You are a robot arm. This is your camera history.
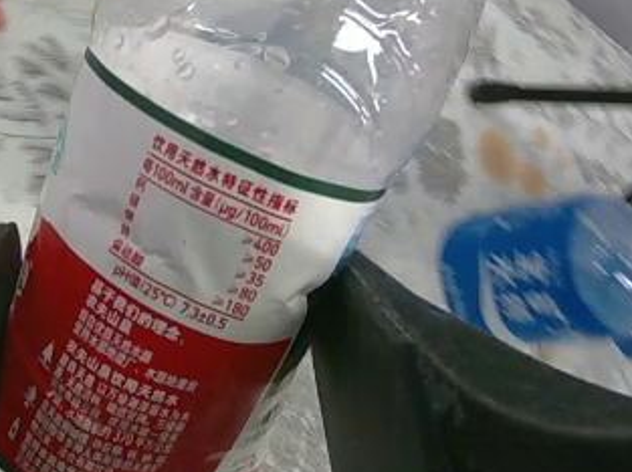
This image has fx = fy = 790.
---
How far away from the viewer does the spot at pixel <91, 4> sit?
Around 15.5 in.
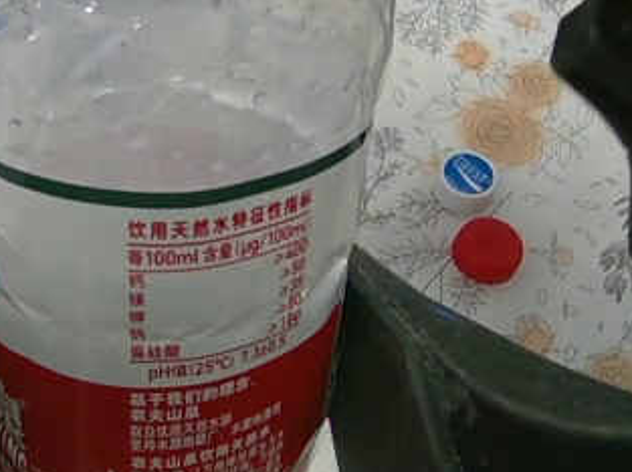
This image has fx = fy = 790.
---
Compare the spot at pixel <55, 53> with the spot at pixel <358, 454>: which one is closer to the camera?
The spot at pixel <55, 53>.
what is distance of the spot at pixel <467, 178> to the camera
Around 16.5 in.
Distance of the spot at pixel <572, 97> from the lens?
Around 18.5 in.
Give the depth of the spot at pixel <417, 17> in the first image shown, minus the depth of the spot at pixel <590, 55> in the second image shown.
-4.3 in.
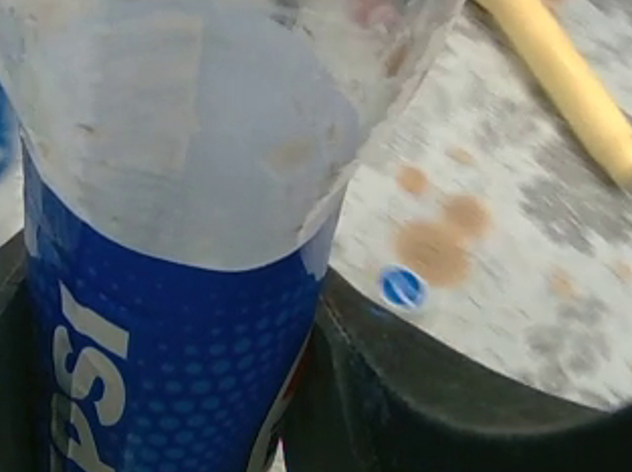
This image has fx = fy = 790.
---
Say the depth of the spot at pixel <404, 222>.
Around 19.6 in.
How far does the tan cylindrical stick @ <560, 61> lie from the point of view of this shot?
Around 23.0 in.
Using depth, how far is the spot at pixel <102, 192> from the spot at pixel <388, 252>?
Around 16.3 in.
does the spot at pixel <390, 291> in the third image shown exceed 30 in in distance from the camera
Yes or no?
No.
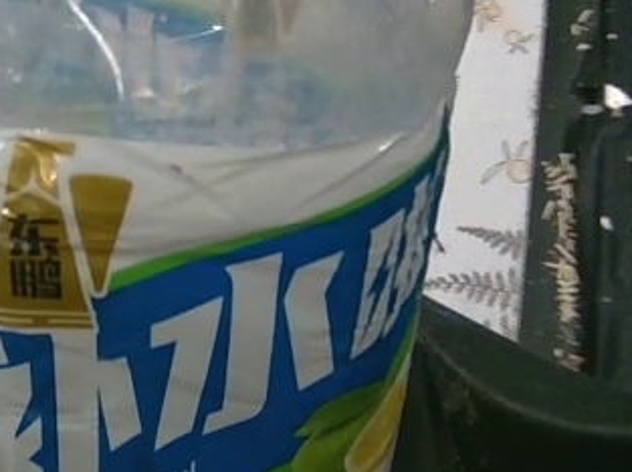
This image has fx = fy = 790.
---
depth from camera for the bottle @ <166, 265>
Around 2.5 in.
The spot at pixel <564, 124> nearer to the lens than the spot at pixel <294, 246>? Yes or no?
No.
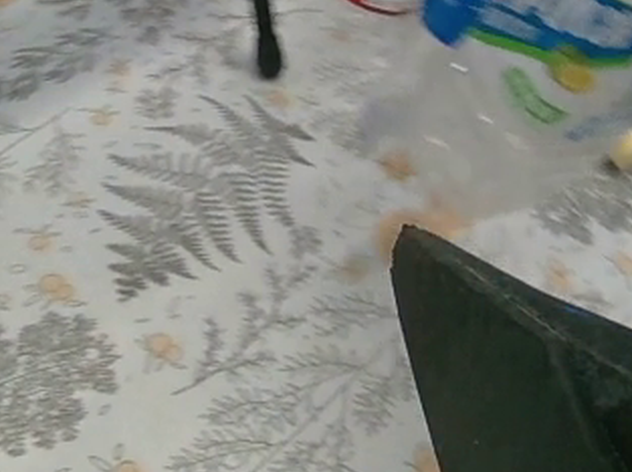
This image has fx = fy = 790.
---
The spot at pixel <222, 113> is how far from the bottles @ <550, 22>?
Around 9.1 in.
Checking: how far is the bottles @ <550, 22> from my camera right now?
Around 10.6 in.
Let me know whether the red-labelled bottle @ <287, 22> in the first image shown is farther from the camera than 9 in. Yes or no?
No.
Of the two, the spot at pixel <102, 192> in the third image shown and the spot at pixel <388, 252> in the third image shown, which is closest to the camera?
The spot at pixel <102, 192> in the third image shown.
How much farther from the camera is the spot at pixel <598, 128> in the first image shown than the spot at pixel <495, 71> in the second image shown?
8.1 in.
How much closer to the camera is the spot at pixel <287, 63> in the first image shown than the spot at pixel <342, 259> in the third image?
14.4 in.
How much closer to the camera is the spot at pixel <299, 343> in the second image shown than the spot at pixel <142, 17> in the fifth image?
15.2 in.
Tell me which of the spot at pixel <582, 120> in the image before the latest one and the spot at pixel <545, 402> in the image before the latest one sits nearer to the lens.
The spot at pixel <545, 402> in the image before the latest one.
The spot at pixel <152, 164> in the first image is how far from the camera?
Around 4.2 in.
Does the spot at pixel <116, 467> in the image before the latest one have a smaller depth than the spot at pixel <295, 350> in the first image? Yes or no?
Yes.
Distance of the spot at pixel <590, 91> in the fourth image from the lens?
Around 12.3 in.
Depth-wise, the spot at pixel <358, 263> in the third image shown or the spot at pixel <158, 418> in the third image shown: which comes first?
The spot at pixel <158, 418> in the third image shown.
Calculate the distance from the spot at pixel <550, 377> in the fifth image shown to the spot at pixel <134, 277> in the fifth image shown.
Around 12.3 in.
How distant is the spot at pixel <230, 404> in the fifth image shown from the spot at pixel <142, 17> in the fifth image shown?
Around 10.1 in.
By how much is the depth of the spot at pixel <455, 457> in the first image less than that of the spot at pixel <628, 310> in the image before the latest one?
8.7 in.
